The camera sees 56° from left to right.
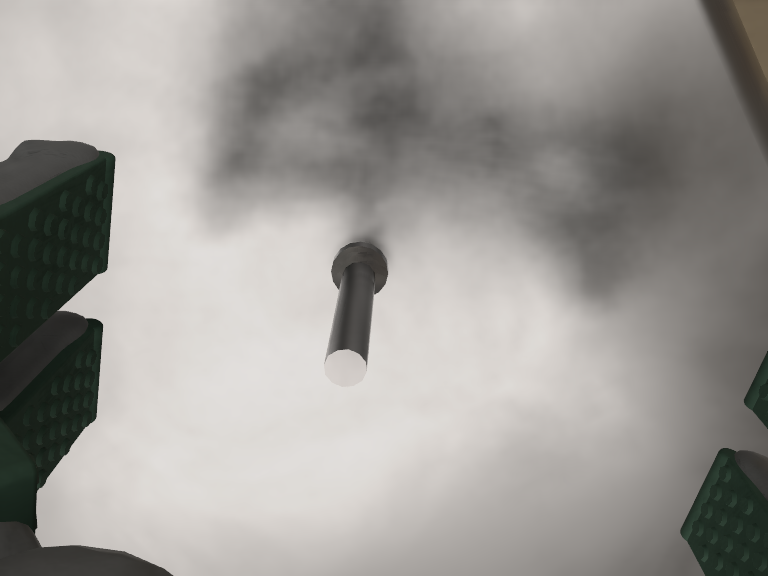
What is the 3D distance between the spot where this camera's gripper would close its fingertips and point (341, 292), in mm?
39

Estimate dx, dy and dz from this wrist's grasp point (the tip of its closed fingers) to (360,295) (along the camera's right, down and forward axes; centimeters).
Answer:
(-1.3, -1.1, 2.9)

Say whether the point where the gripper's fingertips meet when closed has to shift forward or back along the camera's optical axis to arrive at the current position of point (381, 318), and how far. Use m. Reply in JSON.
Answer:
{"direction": "forward", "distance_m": 0.059}

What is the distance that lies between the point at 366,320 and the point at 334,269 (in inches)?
1.25

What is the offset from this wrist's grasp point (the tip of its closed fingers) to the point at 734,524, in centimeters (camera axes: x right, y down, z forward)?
(5.2, 2.7, -0.4)

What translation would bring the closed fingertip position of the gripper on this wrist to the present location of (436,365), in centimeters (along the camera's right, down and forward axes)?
(0.6, 0.8, 6.4)

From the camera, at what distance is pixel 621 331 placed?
0.612ft

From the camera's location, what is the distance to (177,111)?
167mm

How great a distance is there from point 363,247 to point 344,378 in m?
0.048

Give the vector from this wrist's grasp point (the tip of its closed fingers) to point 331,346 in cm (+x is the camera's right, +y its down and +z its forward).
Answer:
(-1.7, -0.2, 0.9)

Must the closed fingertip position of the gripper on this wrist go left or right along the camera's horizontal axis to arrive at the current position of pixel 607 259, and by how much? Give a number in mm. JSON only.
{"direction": "right", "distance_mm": 47}

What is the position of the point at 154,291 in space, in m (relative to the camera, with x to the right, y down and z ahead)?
(-0.058, 0.001, 0.186)

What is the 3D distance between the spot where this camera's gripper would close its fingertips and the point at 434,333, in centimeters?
6.0

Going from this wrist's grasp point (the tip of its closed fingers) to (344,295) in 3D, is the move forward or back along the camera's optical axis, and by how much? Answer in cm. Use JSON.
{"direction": "forward", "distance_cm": 3.0}

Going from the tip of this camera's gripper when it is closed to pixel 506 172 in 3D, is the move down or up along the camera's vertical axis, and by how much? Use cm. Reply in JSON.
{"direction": "up", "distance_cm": 4.0}

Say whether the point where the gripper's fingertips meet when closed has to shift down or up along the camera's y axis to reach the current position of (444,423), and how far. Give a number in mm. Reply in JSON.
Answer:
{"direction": "down", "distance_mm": 24}

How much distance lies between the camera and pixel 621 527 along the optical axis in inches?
8.34

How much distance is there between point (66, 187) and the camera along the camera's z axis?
100 millimetres

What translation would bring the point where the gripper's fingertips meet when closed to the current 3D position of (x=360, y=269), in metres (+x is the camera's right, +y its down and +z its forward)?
(-0.013, -0.017, 0.042)
